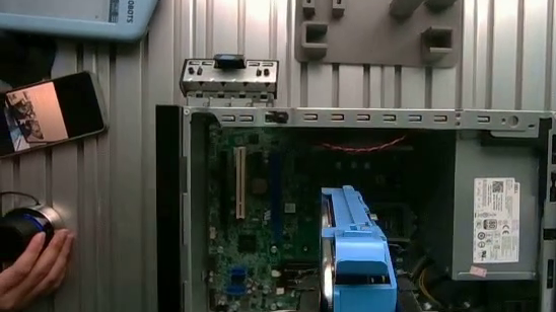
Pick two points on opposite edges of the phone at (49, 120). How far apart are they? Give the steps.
Actual size ~ 7.5 cm
Endpoints: (40, 83), (55, 143)
Size in pixels = sqrt((55 - 40)**2 + (143 - 83)**2) = 62 px
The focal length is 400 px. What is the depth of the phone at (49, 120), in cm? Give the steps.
Distance = focal length * actual size / size in pixels = 400 * 7.5 / 62 = 48.4 cm
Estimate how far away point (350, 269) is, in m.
0.14
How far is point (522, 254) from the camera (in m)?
0.36
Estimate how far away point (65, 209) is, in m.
0.50
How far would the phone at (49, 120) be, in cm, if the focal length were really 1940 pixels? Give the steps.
Distance = focal length * actual size / size in pixels = 1940 * 7.5 / 62 = 234.7 cm
